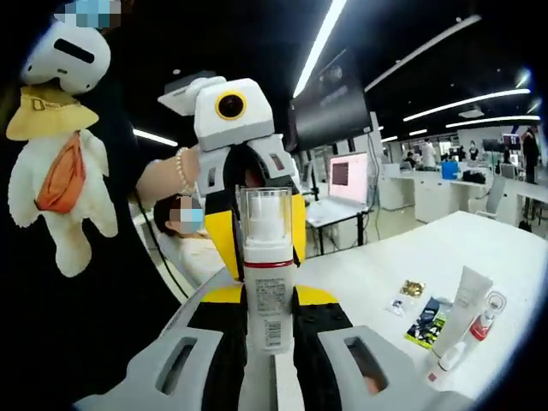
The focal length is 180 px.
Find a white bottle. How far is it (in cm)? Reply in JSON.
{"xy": [269, 267], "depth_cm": 9.5}
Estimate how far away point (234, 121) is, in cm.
15.3
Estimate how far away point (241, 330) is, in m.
0.065
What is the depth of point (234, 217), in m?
0.126
